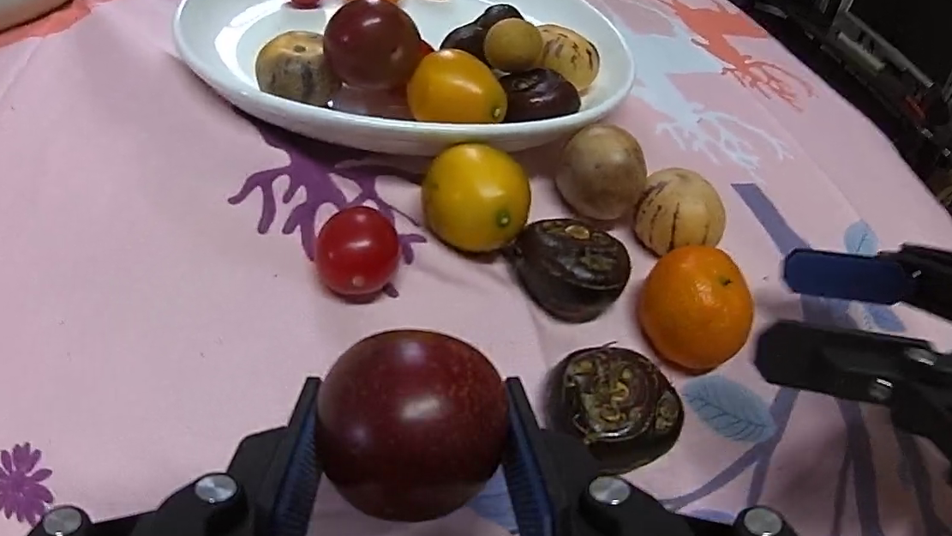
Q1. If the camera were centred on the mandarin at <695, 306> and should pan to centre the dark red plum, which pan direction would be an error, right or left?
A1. right

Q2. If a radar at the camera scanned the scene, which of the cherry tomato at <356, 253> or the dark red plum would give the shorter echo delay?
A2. the dark red plum

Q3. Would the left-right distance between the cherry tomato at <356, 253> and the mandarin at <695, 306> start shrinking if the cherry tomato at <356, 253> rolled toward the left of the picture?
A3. no

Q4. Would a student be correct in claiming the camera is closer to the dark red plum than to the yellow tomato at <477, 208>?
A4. yes

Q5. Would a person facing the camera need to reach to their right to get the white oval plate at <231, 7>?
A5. yes

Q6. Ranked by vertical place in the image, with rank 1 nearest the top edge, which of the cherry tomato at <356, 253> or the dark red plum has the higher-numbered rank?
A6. the dark red plum

